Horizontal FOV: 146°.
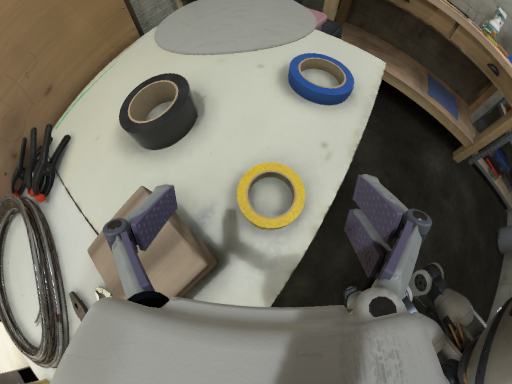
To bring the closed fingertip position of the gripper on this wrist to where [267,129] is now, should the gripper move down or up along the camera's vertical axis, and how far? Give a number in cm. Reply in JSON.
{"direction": "up", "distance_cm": 9.3}

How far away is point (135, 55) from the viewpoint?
35.3 cm

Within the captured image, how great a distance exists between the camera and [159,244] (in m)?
0.171

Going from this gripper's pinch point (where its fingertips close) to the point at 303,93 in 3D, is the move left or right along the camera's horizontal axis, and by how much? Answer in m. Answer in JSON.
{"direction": "right", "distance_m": 0.069}

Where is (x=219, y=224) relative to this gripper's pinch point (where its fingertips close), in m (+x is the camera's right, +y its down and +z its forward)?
(-0.049, 0.033, 0.106)

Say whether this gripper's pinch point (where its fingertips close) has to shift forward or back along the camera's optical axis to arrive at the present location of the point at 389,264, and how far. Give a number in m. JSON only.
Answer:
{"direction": "back", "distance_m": 0.081}

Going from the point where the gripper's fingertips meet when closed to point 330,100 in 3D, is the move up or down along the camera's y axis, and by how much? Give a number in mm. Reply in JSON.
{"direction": "up", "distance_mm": 147}

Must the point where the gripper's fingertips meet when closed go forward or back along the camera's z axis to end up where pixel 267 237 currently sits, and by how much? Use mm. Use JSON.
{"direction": "forward", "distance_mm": 101}

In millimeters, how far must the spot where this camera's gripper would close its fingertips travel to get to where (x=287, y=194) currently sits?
120

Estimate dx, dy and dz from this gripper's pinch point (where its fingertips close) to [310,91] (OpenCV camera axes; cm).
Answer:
(7.7, -15.7, 13.9)

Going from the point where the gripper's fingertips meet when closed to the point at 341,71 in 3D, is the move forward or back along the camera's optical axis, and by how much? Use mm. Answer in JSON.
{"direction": "forward", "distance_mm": 151}

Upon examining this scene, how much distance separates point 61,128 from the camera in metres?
0.300

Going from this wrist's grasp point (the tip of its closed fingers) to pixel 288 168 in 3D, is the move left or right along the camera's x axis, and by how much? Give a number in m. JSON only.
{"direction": "right", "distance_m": 0.034}

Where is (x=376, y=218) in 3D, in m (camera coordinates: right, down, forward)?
(0.064, 0.014, 0.094)

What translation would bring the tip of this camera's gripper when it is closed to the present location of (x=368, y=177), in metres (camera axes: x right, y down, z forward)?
(0.064, -0.014, -0.021)

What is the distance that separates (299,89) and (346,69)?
10.6 cm

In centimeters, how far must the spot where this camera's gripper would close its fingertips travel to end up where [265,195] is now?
11.5

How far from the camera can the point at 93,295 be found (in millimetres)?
205

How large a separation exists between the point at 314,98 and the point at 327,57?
10.7 centimetres

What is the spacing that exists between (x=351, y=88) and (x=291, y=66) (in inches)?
4.08
